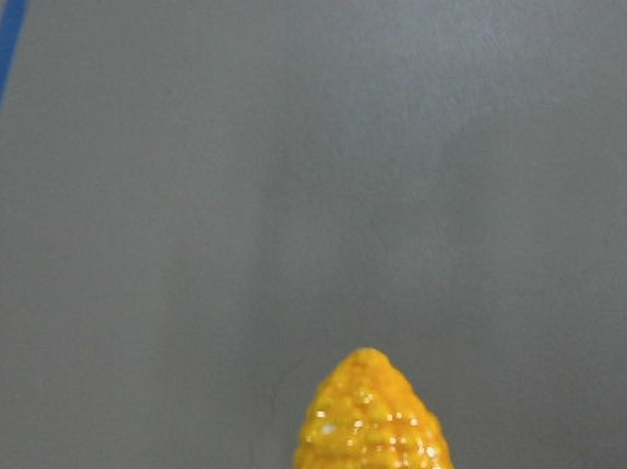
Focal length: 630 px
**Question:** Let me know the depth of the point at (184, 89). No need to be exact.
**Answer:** roughly 265mm

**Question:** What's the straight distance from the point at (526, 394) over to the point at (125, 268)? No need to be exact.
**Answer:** roughly 157mm

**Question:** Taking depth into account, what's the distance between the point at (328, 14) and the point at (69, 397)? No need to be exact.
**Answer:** roughly 185mm

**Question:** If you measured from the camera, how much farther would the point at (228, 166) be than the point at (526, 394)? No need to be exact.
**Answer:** roughly 34mm

